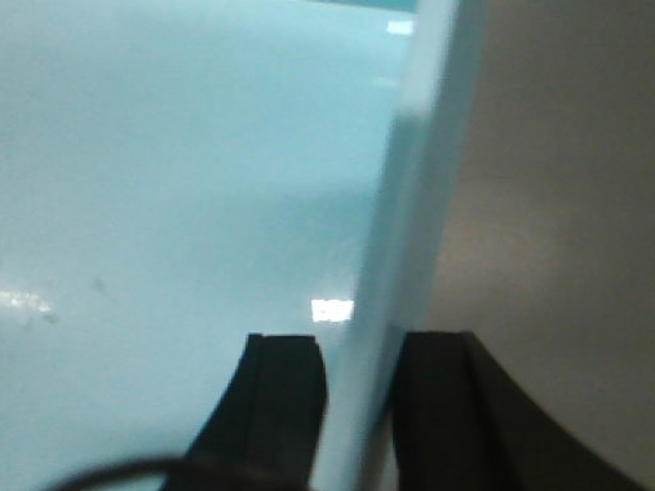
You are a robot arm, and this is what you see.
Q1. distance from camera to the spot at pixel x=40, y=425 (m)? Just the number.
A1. 0.200

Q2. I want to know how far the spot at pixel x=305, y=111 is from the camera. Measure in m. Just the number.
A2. 0.217

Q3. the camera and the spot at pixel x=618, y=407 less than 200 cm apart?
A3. Yep.

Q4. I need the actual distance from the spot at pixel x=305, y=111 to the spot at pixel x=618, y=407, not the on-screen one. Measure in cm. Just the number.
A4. 114.1

